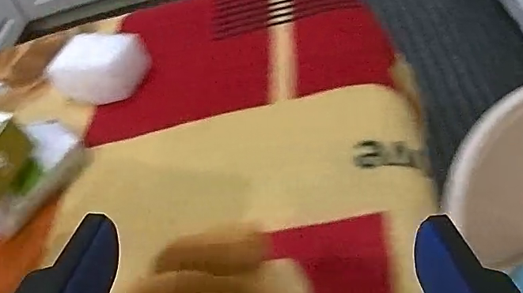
Suppose the image is cut down the middle and the two halves trade places. Would the foam block at <100, 65> then sit in the right-hand half? yes
Does the foam block at <100, 65> appear somewhere other than right of the photo's centre? yes
